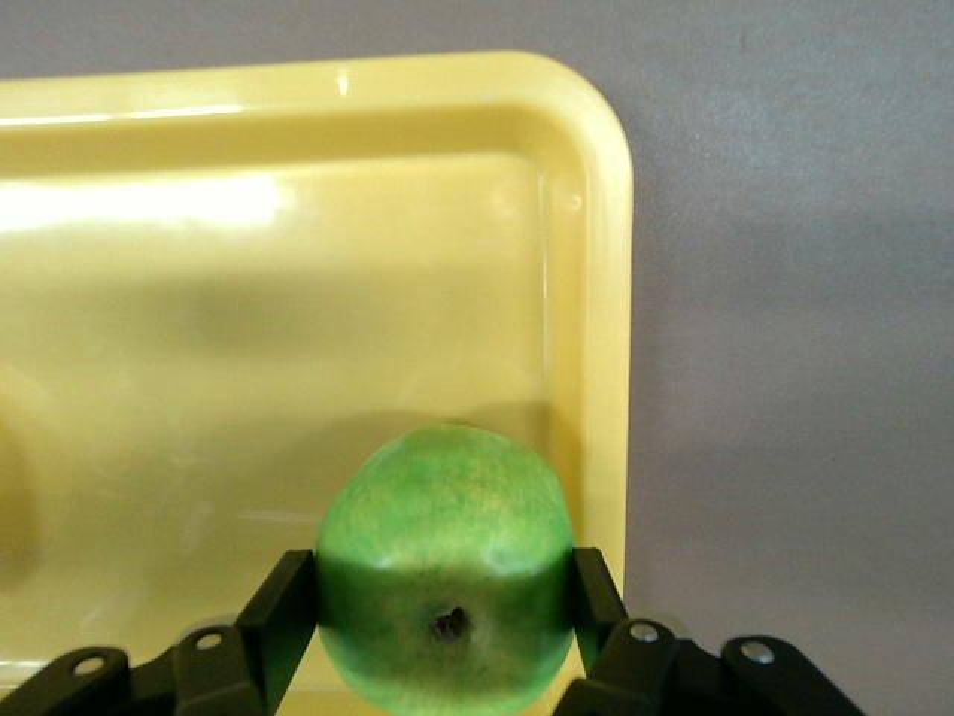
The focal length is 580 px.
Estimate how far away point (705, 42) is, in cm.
18.0
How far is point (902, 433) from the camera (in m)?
0.207
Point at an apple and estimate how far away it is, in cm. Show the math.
Position in the image: (449, 567)
Edges: (316, 570), (570, 570)
Apparent span = 570 − 316 = 254 px
Actual span ≈ 6.3 cm
Distance = focal length × actual span / apparent span = 580 × 6.3 / 254 = 14.4 cm
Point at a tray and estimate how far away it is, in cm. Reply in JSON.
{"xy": [604, 299], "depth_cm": 16.8}
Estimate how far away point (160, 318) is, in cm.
20.5
